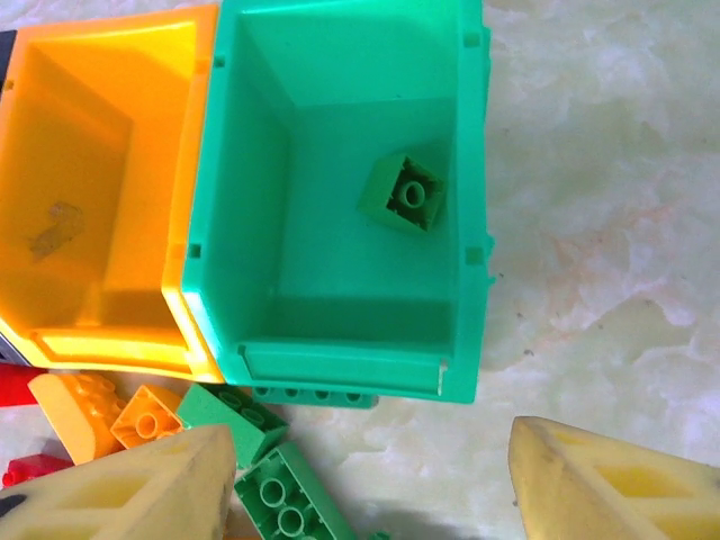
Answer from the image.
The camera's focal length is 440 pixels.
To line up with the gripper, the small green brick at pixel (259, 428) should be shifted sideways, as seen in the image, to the right.
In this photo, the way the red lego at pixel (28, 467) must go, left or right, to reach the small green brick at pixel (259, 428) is right.
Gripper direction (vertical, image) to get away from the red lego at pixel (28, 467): up.
